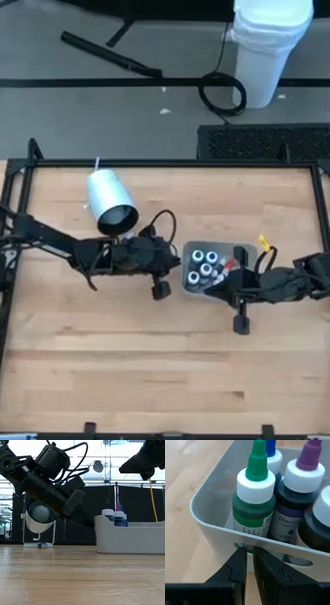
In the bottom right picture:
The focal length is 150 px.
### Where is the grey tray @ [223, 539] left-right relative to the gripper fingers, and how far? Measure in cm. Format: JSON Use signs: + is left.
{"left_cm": 1.8}

